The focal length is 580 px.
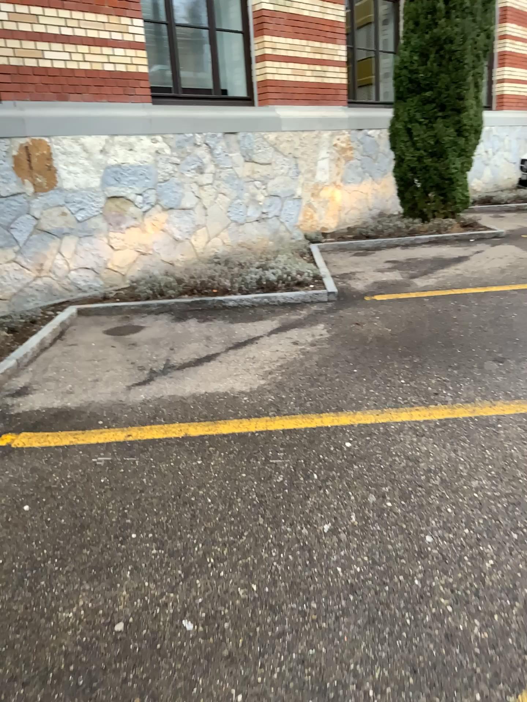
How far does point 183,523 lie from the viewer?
2.23 metres

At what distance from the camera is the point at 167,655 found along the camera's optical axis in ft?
5.42

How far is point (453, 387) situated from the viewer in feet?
10.5

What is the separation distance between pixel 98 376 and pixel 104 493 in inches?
56.5

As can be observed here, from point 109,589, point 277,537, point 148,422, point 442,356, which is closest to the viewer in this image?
point 109,589

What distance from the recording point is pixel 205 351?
4.07m

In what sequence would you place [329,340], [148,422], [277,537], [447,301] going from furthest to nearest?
1. [447,301]
2. [329,340]
3. [148,422]
4. [277,537]

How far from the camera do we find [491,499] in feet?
7.21

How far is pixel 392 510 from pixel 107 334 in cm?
298

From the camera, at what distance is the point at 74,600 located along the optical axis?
1881 millimetres

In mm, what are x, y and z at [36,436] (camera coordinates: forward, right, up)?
(2943, -1142, -468)

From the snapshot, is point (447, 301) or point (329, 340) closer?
point (329, 340)

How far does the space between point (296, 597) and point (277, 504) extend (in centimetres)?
51

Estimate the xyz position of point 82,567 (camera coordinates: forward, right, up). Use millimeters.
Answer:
(2031, -626, -781)

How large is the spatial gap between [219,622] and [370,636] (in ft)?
1.46

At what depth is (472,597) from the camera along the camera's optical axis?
1764 mm

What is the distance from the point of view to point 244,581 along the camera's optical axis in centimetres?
190

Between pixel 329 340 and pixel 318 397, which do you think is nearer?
pixel 318 397

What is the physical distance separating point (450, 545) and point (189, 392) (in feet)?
6.00

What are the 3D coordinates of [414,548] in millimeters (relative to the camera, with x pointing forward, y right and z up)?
(1990, 519, -700)

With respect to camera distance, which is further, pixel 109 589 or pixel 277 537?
pixel 277 537

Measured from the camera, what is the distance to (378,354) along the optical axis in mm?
3777

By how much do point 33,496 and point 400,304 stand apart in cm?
330
